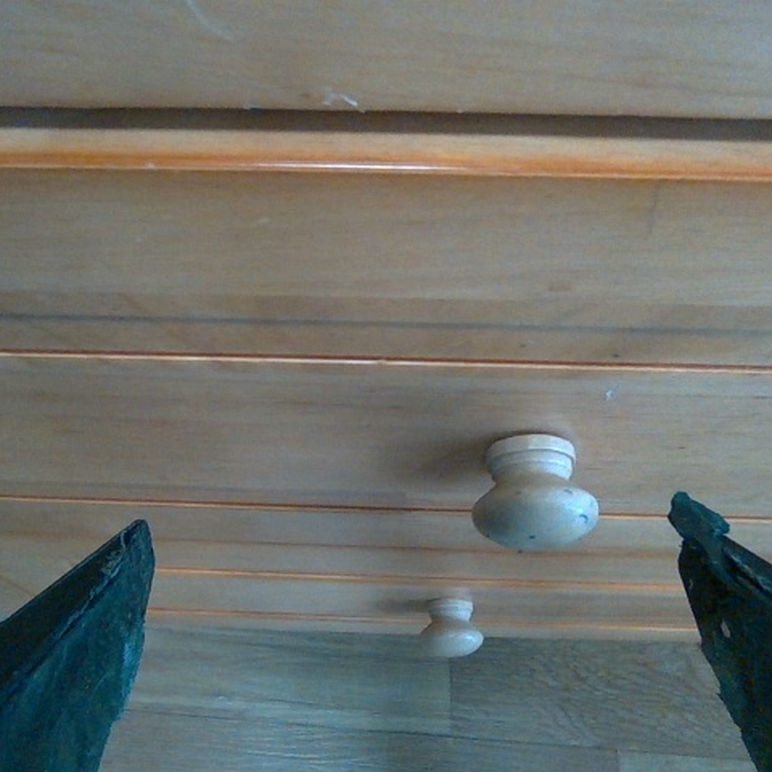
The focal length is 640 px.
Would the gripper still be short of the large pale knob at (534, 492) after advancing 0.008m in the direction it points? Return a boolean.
true
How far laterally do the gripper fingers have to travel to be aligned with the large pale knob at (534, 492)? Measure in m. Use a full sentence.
To be in line with the large pale knob at (534, 492), the fingertips should slide 0.026m to the right.
